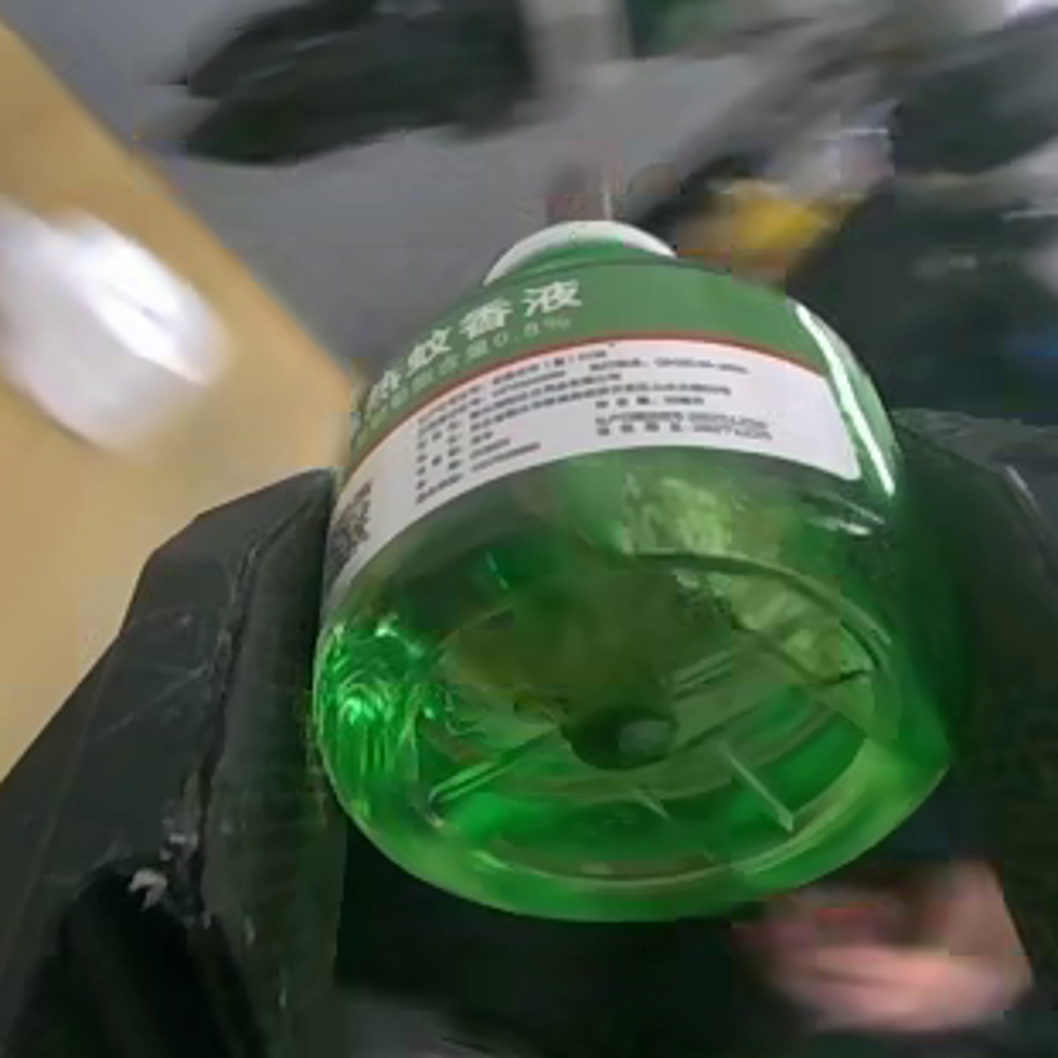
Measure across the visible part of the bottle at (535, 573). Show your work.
Real size ≈ 3.7 cm
Edge pixels: (324, 573), (920, 573)
Size in the image = 920 − 324 = 596 px
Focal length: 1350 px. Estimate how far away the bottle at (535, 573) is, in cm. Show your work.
Depth = focal length × real size ÷ size in the image = 1350 × 3.7 ÷ 596 = 8.4 cm
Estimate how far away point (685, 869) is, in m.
0.098
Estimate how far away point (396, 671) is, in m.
0.085
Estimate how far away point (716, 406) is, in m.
0.085
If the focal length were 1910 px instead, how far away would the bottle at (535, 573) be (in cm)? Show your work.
Depth = focal length × real size ÷ size in the image = 1910 × 3.7 ÷ 596 = 11.9 cm
